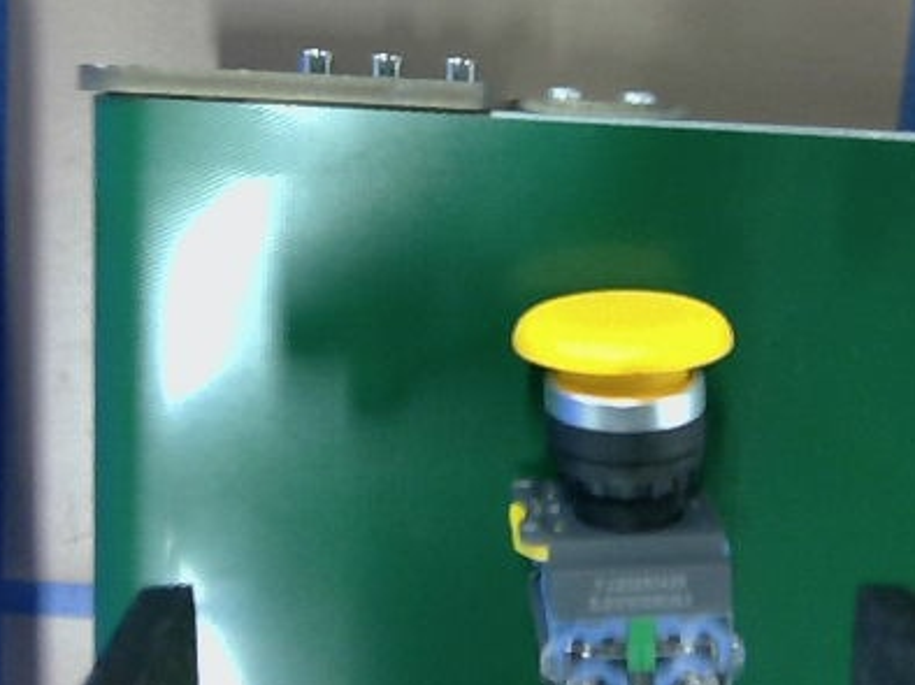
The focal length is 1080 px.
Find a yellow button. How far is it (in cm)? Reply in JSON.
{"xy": [602, 333], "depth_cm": 20.8}
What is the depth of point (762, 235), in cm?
21.4
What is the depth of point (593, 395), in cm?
20.9
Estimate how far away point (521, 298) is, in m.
0.216
